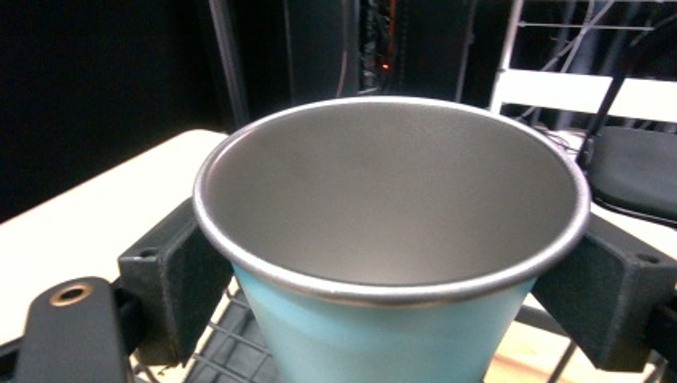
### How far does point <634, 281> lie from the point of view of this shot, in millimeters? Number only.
62

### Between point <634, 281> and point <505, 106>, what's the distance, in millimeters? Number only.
1827

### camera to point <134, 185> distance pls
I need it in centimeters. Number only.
42.5

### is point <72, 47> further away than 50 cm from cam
yes

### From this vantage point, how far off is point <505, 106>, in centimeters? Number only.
167.0

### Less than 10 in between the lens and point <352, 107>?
yes

